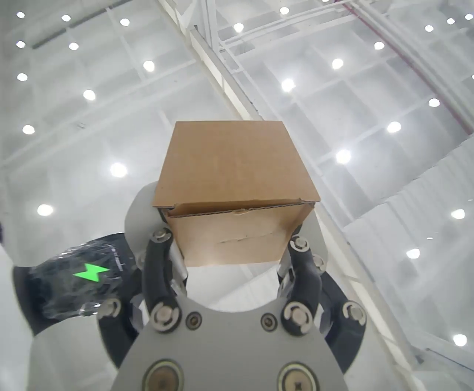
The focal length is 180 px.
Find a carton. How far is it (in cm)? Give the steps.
Pixel: (234, 192)
Edges: (155, 194), (316, 191)
Size in pixels = √((316 − 155)² + (194 − 191)²) = 161 px
Physical size ≈ 8.0 cm
Depth = focal length × physical size / size in pixels = 180 × 8.0 / 161 = 8.9 cm
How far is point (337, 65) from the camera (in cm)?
534.5
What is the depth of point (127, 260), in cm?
39.3
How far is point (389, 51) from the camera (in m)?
5.163
